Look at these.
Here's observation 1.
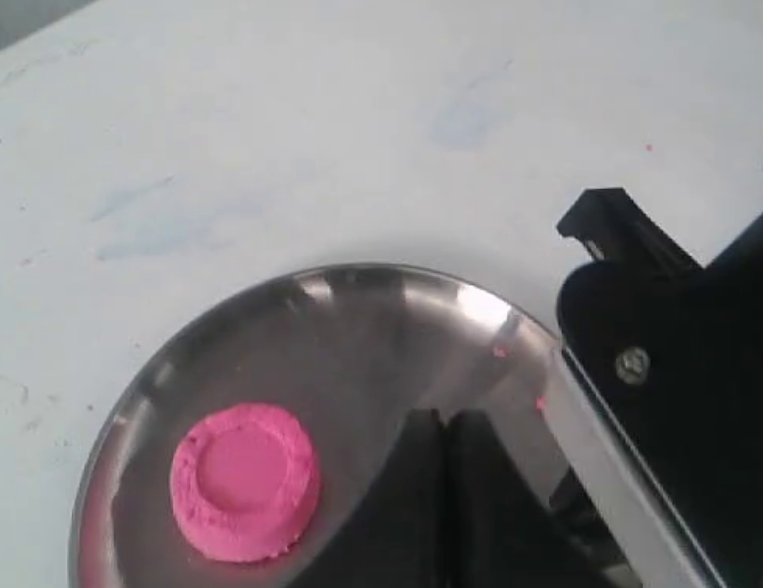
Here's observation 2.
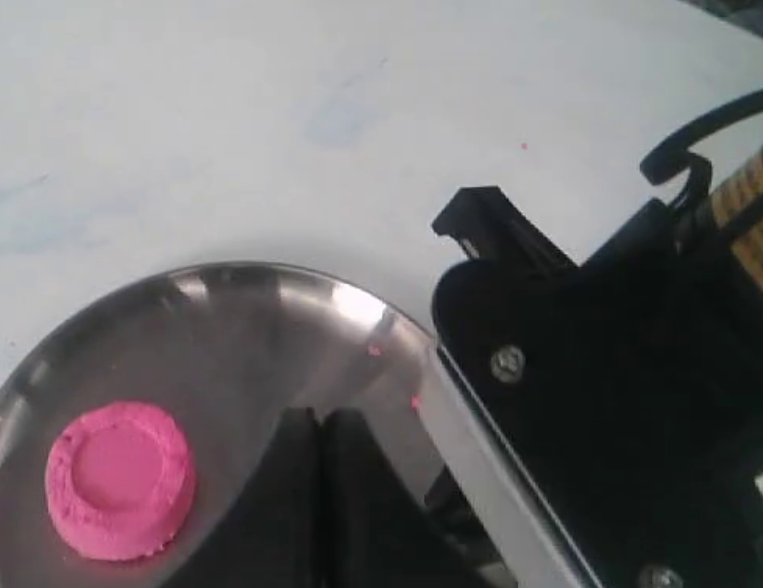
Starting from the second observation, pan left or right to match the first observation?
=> Left
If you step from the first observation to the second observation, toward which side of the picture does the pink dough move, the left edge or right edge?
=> Left edge
